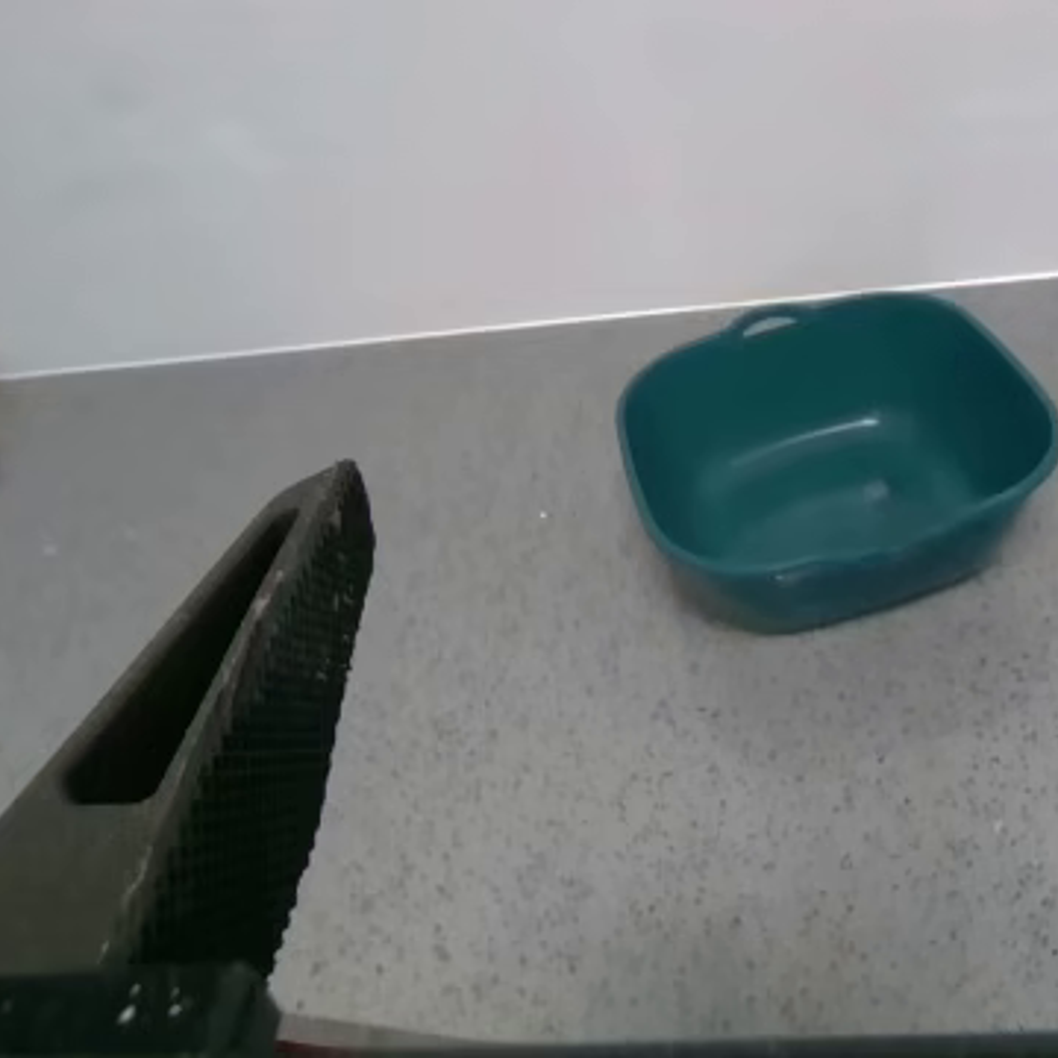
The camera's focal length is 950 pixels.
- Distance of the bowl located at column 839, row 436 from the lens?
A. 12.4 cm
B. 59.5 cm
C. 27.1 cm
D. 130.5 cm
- B
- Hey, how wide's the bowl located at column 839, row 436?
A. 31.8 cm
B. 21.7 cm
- B
